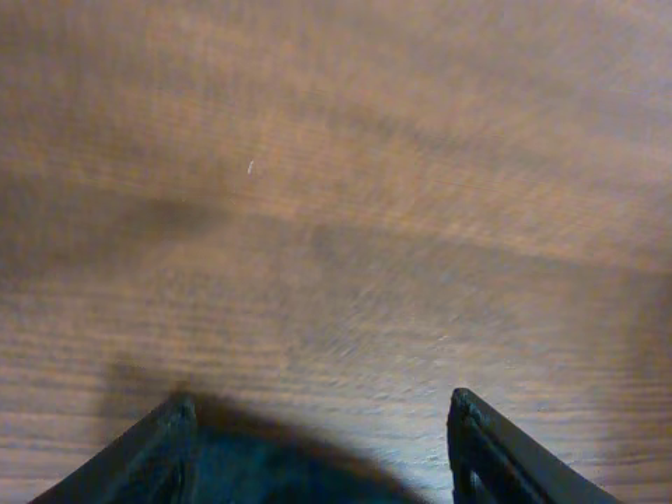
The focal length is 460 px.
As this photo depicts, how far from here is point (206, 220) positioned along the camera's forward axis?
0.147m

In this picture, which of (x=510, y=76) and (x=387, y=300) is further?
(x=510, y=76)

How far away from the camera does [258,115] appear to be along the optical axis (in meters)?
0.157

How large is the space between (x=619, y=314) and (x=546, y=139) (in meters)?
0.082

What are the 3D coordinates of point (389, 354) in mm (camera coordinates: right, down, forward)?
(19, 37, 163)

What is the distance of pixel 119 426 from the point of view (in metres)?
0.133

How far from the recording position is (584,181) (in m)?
0.200

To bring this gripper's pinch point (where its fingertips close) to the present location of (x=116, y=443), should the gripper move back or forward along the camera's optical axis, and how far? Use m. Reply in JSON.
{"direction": "back", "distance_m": 0.026}

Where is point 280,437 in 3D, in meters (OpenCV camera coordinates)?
(-0.018, 0.061, 0.148)

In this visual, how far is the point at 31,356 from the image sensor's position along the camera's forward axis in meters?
0.128

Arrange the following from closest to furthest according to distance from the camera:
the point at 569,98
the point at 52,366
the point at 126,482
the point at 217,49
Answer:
the point at 126,482 → the point at 52,366 → the point at 217,49 → the point at 569,98

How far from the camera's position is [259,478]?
0.144 m

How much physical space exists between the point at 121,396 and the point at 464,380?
0.389 ft

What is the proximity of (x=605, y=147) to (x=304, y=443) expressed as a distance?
0.181m

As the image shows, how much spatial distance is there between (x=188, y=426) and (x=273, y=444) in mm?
65

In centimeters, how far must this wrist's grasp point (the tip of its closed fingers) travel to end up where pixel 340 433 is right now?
6.5

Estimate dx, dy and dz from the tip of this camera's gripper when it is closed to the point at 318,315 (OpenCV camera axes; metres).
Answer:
(-0.003, -0.012, 0.061)

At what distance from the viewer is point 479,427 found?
78mm

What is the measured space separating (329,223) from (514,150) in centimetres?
8.8

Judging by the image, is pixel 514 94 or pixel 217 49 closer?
pixel 217 49

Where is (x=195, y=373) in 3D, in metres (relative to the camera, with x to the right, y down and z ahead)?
(-0.044, 0.038, 0.141)

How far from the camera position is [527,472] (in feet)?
0.204

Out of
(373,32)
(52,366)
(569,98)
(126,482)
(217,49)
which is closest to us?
(126,482)

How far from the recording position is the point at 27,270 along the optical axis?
0.426ft

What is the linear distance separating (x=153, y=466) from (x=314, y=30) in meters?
0.152

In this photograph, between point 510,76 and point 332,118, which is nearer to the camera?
point 332,118

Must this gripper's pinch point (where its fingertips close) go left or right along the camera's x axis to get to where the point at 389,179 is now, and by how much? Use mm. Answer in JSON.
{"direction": "right", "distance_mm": 23}
